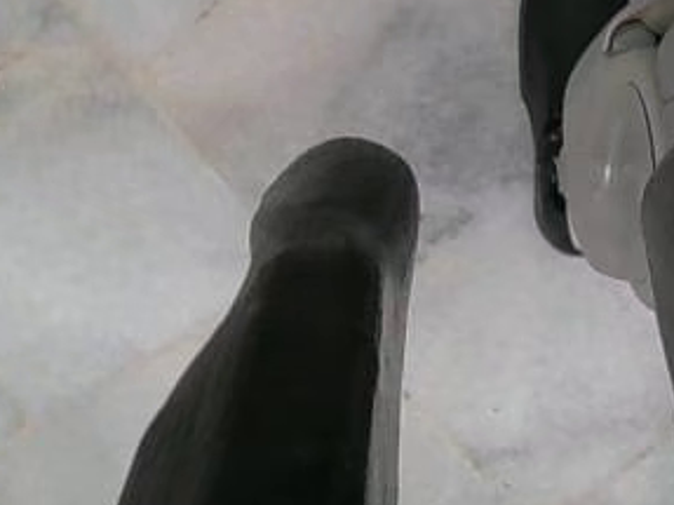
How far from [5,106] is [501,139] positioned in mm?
313

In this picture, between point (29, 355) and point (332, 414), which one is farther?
point (29, 355)

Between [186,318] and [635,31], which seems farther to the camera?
[186,318]

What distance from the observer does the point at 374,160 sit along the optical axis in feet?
0.317

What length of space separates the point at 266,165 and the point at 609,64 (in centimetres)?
32.0

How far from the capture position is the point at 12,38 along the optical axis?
61.7cm

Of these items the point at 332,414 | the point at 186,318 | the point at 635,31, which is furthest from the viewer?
the point at 186,318

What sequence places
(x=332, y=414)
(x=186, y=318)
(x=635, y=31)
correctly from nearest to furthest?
1. (x=332, y=414)
2. (x=635, y=31)
3. (x=186, y=318)

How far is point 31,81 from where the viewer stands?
622 mm

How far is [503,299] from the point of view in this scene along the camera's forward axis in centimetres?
60.3

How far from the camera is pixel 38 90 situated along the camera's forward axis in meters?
0.623

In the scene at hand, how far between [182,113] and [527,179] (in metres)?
0.219

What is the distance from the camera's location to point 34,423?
26.92 inches

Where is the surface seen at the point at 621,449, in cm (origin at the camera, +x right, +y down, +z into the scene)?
(18.6, 12.9, 62.5)

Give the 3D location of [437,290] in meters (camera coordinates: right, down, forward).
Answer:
(0.064, 0.024, 0.610)

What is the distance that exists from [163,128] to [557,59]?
0.250 meters

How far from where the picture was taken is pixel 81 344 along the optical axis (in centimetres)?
66.3

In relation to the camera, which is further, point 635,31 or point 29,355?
point 29,355

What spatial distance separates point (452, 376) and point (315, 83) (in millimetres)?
208

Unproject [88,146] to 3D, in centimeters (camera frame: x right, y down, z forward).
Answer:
(-15.6, -6.8, 62.6)

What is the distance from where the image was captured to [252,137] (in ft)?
1.986

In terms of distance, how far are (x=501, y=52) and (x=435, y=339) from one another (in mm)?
188

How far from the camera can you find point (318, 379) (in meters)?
0.065
